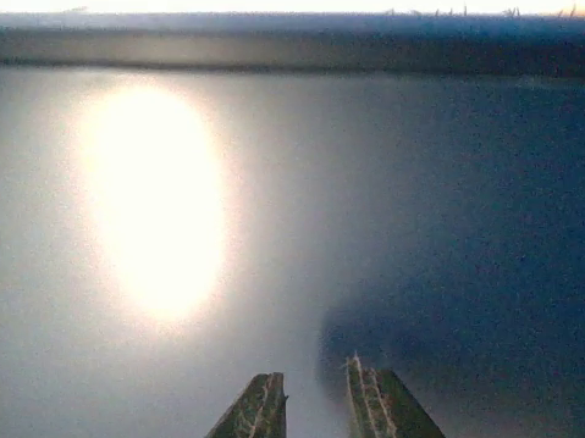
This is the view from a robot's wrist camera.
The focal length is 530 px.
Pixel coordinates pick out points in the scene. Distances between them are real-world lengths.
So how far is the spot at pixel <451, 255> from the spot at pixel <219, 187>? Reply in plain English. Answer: The direct distance between the spot at pixel <451, 255> and the spot at pixel <219, 187> works out to 0.049 meters.
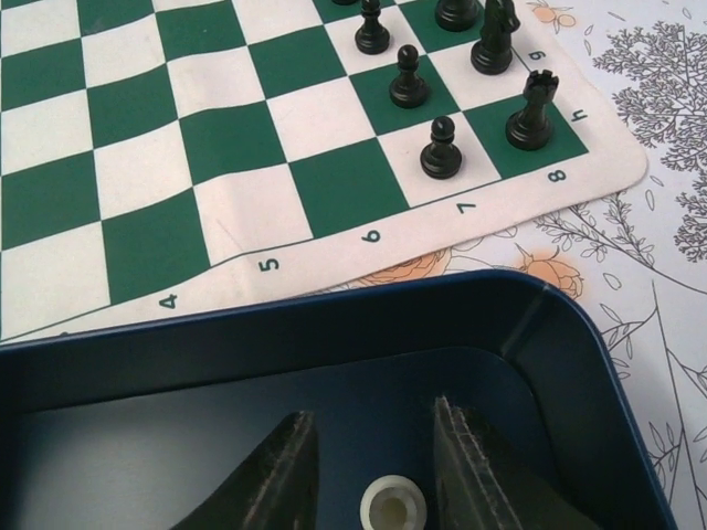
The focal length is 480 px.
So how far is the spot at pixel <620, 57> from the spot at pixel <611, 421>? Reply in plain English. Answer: The direct distance between the spot at pixel <620, 57> and the spot at pixel <611, 421> works out to 0.180 meters.
